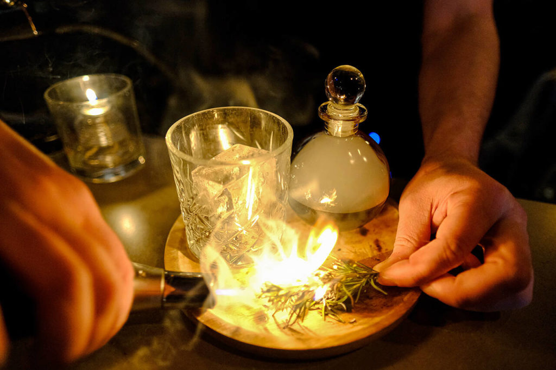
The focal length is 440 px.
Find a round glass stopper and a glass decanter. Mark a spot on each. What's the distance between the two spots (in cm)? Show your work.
Round glass stopper: at (345, 85), depth ≈ 31.8 cm
Glass decanter: at (340, 161), depth ≈ 33.5 cm
Offset in the image plane ≈ 5.4 cm
Depth offset = 33.5 − 31.8 = 1.7 cm
Straight-line distance = √(offset in the image plane² + depth offset²) = √(5.4² + 1.7²) = 5.7 cm
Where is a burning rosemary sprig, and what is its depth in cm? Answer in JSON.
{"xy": [333, 296], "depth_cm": 29.5}
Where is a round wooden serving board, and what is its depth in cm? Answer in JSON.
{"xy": [313, 325], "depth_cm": 28.0}
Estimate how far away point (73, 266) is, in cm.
20.0
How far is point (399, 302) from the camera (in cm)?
29.3
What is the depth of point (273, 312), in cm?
29.0
